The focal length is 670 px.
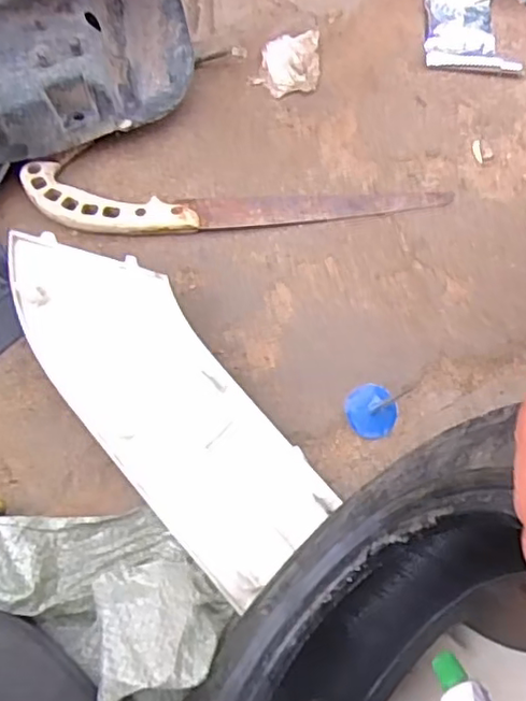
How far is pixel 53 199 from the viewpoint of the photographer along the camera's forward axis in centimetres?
56.6

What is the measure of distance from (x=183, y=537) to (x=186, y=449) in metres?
0.059

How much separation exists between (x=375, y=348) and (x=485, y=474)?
216 millimetres

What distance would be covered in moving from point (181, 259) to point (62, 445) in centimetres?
17.1

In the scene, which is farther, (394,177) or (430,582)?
(394,177)

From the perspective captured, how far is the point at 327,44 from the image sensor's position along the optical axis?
642mm

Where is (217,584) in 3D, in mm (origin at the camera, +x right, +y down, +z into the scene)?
(-29, 155, 458)

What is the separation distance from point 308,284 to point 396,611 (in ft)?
0.831

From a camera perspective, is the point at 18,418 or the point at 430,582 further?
the point at 18,418

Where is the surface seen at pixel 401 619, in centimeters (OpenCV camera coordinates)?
(8.7, 16.8, 42.4)

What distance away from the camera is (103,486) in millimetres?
493

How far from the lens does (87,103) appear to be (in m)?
0.558

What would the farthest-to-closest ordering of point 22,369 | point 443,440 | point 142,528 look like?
point 22,369, point 142,528, point 443,440

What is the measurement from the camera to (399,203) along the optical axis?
568mm

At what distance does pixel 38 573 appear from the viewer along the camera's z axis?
427 mm

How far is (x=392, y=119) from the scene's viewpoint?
0.607 m

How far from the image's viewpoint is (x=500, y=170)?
0.585 m

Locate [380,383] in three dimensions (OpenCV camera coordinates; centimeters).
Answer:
(9.0, 2.5, 51.2)

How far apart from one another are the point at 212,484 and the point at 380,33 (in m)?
0.466

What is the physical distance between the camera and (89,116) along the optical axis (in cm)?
56.1

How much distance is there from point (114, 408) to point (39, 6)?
0.344 metres

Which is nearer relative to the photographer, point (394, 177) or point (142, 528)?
point (142, 528)

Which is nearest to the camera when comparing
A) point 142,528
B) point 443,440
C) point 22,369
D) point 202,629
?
point 443,440
